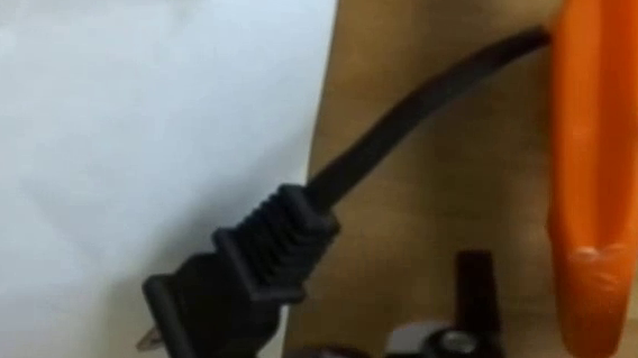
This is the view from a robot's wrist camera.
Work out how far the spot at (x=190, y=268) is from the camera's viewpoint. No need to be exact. 167mm
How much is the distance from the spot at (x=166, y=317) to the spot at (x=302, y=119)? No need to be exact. 48mm
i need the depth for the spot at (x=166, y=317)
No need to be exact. 168mm
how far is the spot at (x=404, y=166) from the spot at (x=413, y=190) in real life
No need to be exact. 6mm
